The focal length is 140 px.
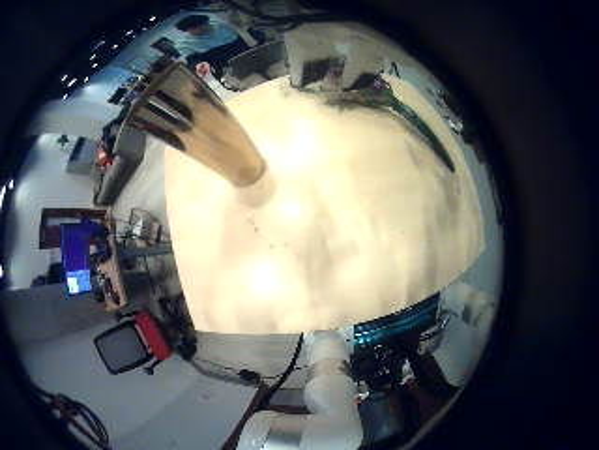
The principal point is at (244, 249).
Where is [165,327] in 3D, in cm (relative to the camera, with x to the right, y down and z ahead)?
(-83.3, 79.1, 118.4)

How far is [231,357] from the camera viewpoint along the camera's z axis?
1274 mm

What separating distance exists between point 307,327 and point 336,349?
86mm

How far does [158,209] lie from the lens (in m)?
1.618

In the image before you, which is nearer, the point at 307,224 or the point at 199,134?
the point at 199,134

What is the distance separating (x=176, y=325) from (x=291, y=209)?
70.28 inches

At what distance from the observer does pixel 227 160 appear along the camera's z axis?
0.711 ft

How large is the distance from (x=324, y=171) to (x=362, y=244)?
17.8cm

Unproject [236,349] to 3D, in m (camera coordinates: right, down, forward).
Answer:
(-0.110, 1.022, 1.239)

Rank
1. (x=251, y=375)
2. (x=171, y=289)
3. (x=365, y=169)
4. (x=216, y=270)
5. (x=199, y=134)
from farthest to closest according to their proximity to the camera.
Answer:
(x=171, y=289), (x=251, y=375), (x=216, y=270), (x=365, y=169), (x=199, y=134)

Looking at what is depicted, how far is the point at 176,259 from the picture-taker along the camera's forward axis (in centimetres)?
45.5

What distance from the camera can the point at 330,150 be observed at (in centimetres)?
24.9

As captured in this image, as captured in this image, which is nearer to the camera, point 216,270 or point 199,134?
point 199,134

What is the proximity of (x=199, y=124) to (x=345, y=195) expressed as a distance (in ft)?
0.968

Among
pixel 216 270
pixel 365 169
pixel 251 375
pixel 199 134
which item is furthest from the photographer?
pixel 251 375

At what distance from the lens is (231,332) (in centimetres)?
38.6

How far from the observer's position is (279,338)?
1.067 m

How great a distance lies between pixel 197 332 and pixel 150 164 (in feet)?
8.160

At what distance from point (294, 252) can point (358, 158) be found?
0.268 m

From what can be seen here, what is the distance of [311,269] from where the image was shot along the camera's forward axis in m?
0.288

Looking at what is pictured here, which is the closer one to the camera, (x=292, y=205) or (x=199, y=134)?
(x=199, y=134)

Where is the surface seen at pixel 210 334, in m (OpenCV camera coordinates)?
(-0.401, 0.926, 1.351)

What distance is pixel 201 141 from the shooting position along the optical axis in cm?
15.8
